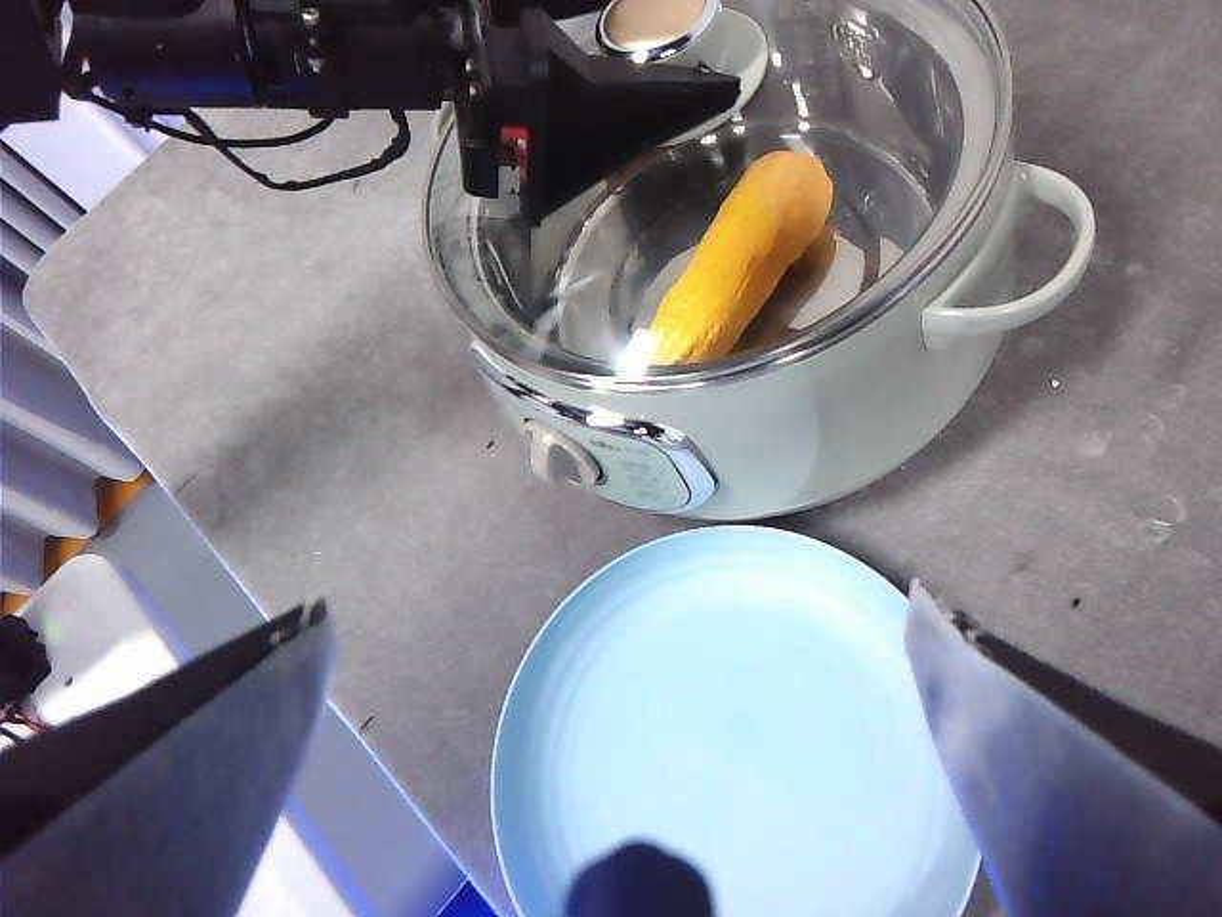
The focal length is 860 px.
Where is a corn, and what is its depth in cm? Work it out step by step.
Location: (743, 258)
Opposite edges: (695, 248), (767, 301)
Size in the image = √((767 − 695)² + (301 − 248)²) = 89 px
True size ≈ 4.1 cm
Distance = focal length × true size / size in the image = 860 × 4.1 / 89 = 39.6 cm
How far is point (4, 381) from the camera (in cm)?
141.4
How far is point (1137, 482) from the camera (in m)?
0.36
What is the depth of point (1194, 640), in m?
0.33
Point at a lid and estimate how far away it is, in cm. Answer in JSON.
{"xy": [841, 115], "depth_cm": 41.8}
